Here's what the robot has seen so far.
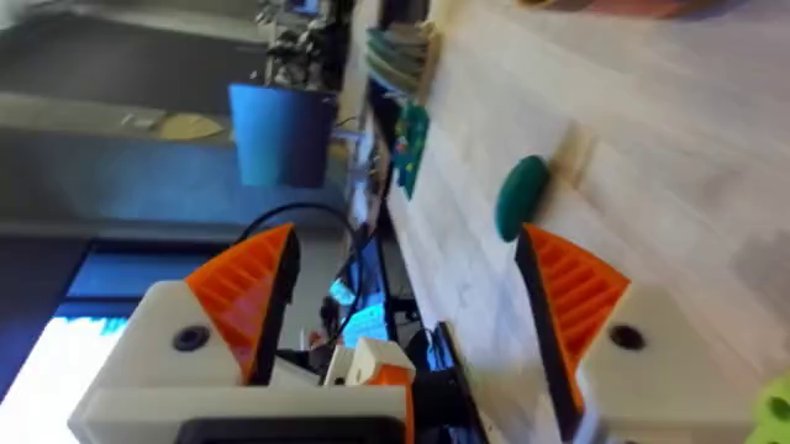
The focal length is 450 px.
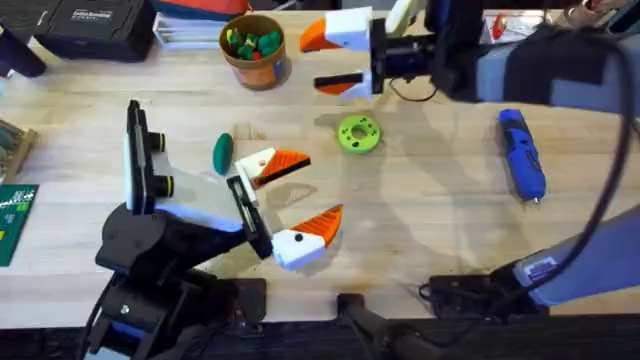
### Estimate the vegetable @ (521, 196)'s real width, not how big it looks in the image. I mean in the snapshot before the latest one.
About 39 mm.

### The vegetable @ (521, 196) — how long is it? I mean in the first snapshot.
About 84 mm, I think.

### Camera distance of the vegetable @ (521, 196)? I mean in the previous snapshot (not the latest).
It's about 409 mm away.

